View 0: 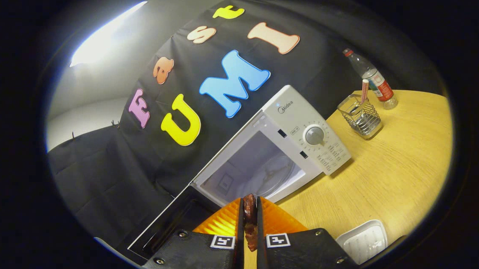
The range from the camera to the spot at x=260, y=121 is 26 cm.
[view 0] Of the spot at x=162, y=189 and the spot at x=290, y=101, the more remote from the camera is the spot at x=162, y=189.
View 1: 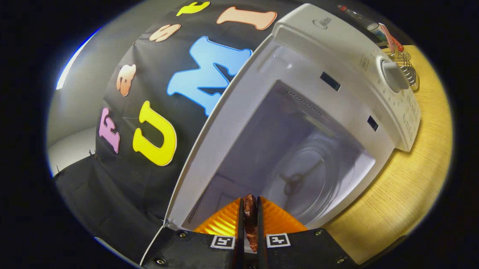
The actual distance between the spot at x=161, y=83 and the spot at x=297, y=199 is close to 75 cm.
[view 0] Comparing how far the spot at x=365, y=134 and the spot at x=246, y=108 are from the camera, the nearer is the spot at x=365, y=134.
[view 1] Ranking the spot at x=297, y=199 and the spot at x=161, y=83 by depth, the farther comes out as the spot at x=161, y=83.
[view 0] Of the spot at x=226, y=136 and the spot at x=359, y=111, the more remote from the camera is the spot at x=226, y=136.
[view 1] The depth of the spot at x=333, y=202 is 16 cm.
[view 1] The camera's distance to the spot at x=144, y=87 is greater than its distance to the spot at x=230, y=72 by 11 cm.
